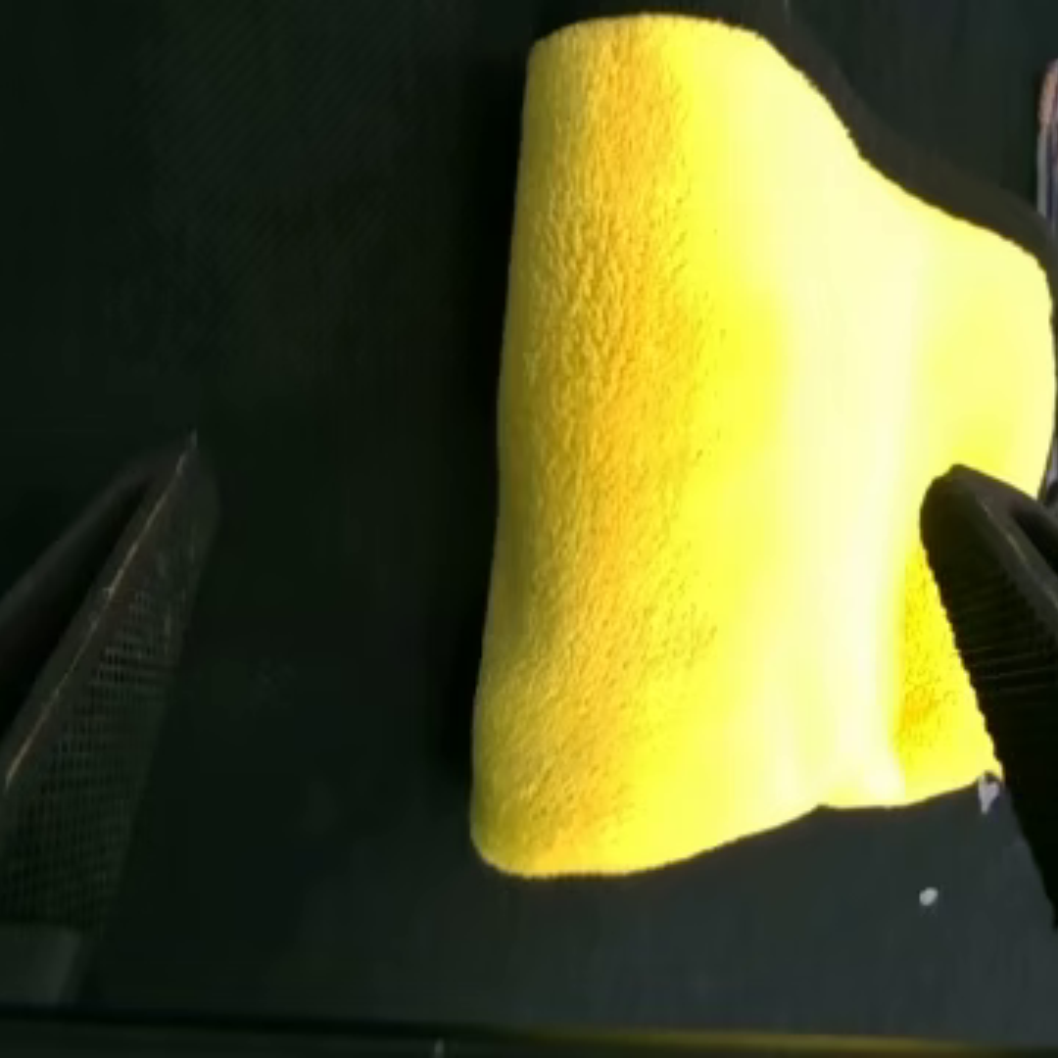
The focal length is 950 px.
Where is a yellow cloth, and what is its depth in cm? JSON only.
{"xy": [780, 351], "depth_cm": 15.3}
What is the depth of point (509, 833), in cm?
15.7
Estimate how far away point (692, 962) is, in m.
0.232
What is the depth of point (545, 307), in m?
0.154
